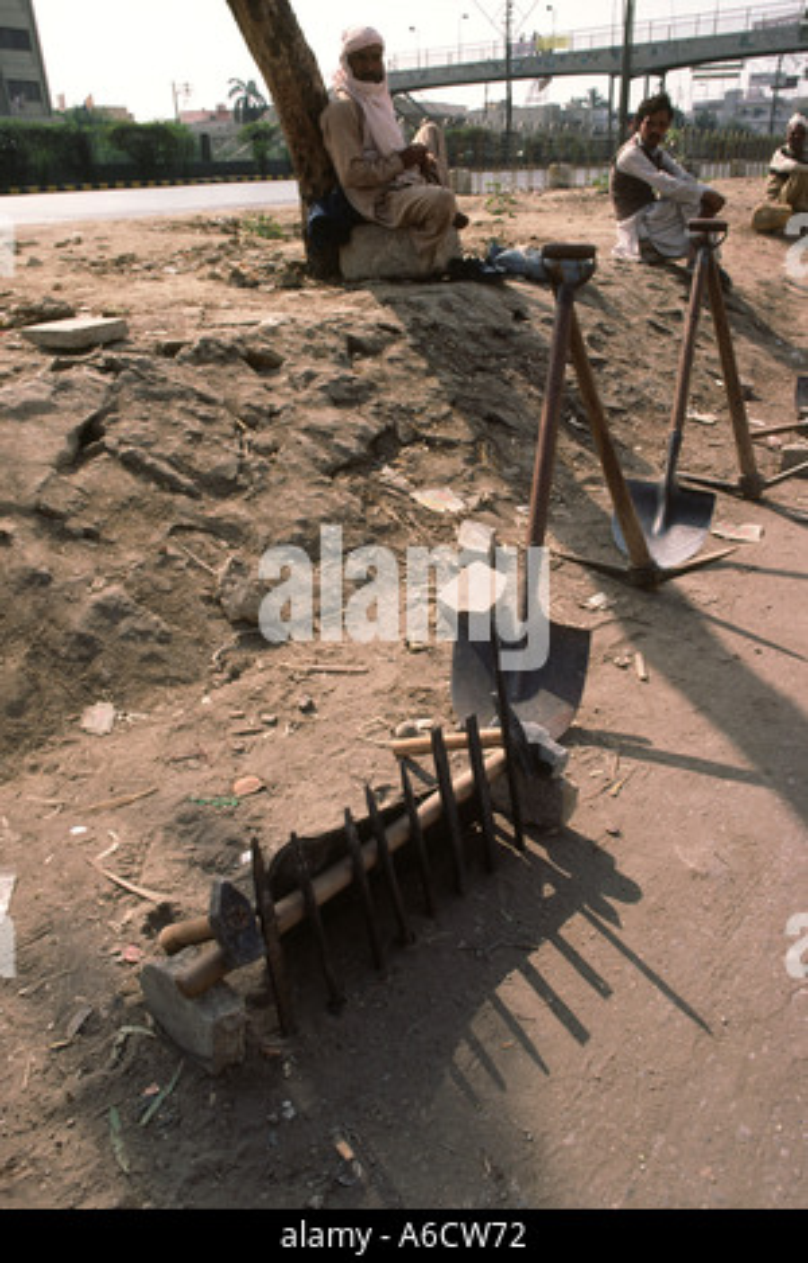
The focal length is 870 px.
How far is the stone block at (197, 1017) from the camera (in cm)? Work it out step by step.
Edge pixels: (143, 964), (244, 1058)
Real size ~ 28.7 cm
Size in the image = sqrt((244 - 143)**2 + (1058 - 964)**2) = 138 px
Depth = focal length * real size / size in the image = 870 * 28.7 / 138 = 180.9 cm
